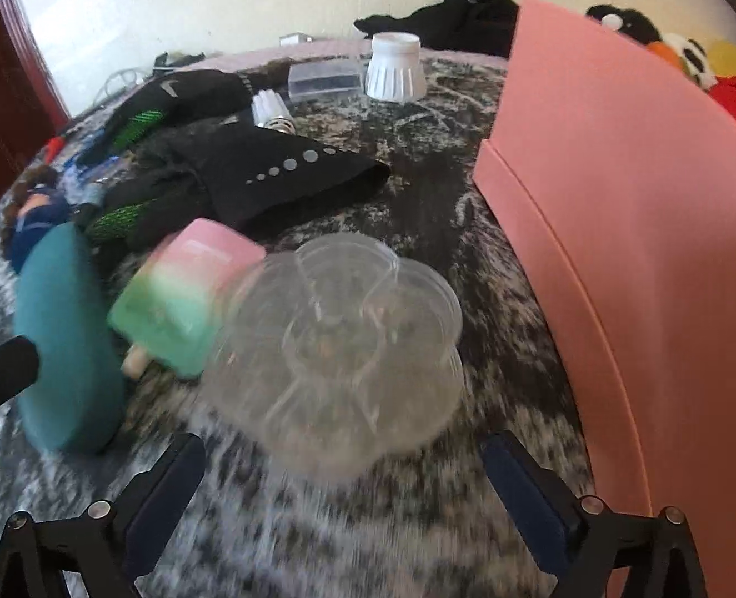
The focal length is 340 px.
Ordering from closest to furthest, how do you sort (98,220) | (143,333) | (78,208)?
1. (143,333)
2. (98,220)
3. (78,208)

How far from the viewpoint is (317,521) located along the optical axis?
0.104 metres

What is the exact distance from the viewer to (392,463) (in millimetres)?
116

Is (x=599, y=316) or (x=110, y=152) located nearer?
(x=599, y=316)

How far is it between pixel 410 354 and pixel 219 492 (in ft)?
0.308

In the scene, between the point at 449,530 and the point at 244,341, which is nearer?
the point at 449,530

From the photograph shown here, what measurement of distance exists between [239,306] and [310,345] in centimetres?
3.6

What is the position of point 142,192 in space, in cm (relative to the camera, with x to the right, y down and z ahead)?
(-14.0, -7.2, 17.6)

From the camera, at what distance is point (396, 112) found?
25.3 centimetres

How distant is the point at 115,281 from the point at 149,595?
17.1cm

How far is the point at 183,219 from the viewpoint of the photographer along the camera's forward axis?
0.163 meters

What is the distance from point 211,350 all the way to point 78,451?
82mm

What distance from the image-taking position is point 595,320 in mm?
115

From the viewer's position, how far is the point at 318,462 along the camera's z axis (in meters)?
0.115

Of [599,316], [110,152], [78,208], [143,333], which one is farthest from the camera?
[110,152]

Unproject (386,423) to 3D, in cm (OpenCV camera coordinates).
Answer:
(0.7, 4.7, 12.3)

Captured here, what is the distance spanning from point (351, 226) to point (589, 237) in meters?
0.116

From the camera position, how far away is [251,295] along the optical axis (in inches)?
5.61

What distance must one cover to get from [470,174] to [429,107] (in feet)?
0.328

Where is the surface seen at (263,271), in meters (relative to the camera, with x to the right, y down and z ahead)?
(-0.047, -0.013, 0.149)

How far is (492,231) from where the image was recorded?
0.587 ft

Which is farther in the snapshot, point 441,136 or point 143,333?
point 441,136

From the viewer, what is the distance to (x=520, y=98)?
134mm
